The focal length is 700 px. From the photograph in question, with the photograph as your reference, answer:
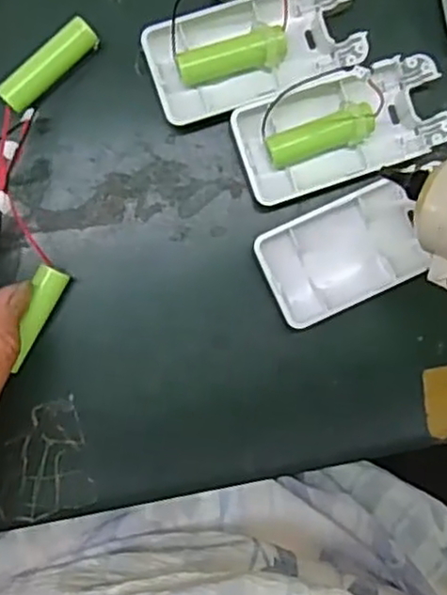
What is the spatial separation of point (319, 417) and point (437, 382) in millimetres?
57

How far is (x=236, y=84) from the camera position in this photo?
1.054 feet

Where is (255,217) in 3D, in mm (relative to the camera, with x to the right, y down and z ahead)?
(15, -37, 322)

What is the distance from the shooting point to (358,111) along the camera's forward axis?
30.5 cm

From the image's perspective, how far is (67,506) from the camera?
1.056 feet

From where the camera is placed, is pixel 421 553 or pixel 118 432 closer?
pixel 118 432

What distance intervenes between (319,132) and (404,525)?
0.712 ft

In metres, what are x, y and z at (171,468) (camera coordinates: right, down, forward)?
(-0.023, 0.078, 0.322)

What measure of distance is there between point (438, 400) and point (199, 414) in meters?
0.11

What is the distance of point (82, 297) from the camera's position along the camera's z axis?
32.3 centimetres

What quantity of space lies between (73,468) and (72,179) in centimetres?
13.1

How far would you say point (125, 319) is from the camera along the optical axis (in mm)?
324

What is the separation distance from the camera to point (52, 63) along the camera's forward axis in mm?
307

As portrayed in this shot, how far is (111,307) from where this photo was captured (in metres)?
0.32

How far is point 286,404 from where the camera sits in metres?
0.33

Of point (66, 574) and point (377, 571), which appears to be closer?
point (66, 574)

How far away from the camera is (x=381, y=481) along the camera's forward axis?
1.281 feet

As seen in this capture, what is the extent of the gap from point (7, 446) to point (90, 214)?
0.11 meters

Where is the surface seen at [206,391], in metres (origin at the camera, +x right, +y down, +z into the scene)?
(-0.008, 0.043, 0.324)

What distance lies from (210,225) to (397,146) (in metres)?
0.09

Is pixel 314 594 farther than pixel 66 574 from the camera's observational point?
No

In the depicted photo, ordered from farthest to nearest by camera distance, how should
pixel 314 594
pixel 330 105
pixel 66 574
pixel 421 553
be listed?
pixel 421 553 > pixel 330 105 > pixel 66 574 > pixel 314 594

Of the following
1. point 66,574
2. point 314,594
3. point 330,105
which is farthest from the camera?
point 330,105
